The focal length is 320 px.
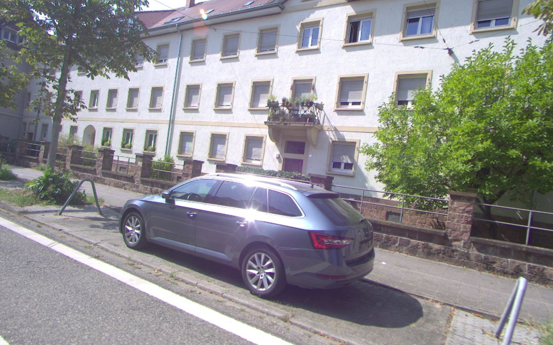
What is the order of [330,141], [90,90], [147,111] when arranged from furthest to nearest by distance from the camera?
1. [90,90]
2. [147,111]
3. [330,141]

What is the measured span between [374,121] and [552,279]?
30.9ft

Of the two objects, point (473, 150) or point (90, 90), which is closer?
point (473, 150)

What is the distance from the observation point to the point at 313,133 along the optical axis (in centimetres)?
1548

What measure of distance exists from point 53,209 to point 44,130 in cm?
2986

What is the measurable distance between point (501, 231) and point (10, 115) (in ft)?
139

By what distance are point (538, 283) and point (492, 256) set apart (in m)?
0.87

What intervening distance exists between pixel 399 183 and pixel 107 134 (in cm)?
2447

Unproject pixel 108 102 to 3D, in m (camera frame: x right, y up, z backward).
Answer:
(-13.41, 5.40, -26.50)

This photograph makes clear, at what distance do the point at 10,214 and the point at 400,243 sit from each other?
29.8ft

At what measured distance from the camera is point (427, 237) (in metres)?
7.47

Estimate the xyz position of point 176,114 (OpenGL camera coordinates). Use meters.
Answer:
(-6.66, 3.71, -21.81)

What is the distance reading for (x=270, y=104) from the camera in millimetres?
16316

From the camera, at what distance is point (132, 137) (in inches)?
948

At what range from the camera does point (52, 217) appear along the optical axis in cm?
759

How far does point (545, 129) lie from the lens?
7.77 metres

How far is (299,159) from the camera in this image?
16.7m

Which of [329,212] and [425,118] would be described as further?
[425,118]

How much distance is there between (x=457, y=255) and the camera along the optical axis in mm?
7056

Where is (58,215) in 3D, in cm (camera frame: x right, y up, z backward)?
(-515, -98, -783)

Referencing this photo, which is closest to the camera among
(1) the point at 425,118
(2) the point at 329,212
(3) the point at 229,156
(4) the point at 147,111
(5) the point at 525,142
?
(2) the point at 329,212

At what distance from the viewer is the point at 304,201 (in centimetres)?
420
